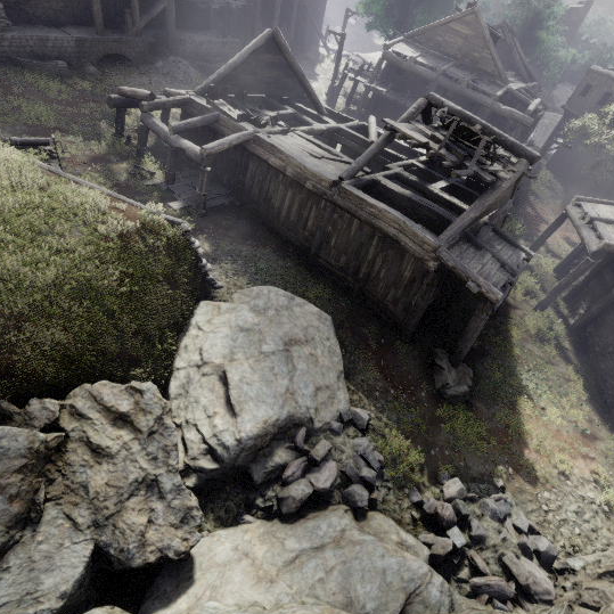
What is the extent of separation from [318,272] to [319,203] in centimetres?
279

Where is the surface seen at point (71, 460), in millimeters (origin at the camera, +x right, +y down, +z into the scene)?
(-4210, 2746, 6701)

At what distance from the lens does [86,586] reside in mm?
6196

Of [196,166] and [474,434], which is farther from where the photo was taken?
[196,166]

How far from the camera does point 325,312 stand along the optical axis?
537 inches

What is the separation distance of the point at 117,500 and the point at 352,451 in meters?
5.55

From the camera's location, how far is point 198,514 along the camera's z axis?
706cm

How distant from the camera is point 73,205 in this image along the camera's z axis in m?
9.36

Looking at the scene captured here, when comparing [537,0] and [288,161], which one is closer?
[288,161]

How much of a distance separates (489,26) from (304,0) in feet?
57.3

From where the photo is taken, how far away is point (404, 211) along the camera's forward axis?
48.0 ft

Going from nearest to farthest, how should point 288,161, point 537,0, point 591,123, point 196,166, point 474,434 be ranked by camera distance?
point 474,434 < point 288,161 < point 196,166 < point 591,123 < point 537,0

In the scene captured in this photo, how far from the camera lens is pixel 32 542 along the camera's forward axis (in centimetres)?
597

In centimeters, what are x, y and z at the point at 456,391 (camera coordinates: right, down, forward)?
(501, 281, 1213)

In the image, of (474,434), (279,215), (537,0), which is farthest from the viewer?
(537,0)

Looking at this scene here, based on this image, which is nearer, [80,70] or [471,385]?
[471,385]

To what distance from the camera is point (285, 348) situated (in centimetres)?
1052

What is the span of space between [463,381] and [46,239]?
12.8 meters

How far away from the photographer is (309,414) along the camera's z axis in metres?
9.59

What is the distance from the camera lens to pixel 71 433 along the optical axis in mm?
6883

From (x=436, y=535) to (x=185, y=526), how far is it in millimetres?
6008

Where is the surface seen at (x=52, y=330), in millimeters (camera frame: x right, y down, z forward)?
(-5127, 477, 7527)

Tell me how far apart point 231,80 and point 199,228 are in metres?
8.82
